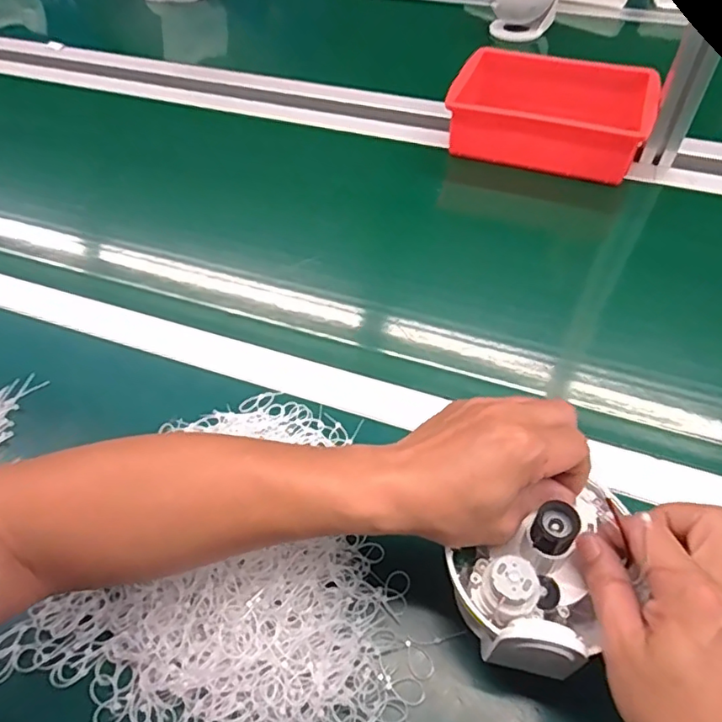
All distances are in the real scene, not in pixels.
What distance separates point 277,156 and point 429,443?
0.654 m

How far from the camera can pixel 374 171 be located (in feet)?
2.678

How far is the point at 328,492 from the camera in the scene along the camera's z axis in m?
0.308

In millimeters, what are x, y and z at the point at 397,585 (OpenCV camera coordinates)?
(26, 157, 389)

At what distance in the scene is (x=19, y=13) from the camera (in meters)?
1.243

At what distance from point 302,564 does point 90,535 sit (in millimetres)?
138

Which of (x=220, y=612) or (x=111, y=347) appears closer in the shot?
(x=220, y=612)

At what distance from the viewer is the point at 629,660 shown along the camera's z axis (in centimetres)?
26.8

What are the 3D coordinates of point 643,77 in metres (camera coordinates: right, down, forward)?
(0.360, -0.361, 0.707)

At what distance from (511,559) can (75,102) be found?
0.926m

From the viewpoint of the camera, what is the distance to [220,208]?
88.6 cm

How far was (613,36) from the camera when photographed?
1.097 metres

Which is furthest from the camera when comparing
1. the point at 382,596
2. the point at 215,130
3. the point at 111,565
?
the point at 215,130

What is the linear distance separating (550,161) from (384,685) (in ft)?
1.993

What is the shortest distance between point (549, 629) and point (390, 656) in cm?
11.6

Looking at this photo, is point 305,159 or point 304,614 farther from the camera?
point 305,159

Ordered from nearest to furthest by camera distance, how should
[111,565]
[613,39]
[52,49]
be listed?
[111,565] < [52,49] < [613,39]

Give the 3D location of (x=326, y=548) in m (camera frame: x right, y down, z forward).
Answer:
(-0.024, 0.132, 0.392)

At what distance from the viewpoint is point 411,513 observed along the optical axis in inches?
11.93

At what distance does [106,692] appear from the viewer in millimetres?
355

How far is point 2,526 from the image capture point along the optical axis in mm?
288

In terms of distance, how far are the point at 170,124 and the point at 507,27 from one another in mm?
596

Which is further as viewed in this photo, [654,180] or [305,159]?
[305,159]
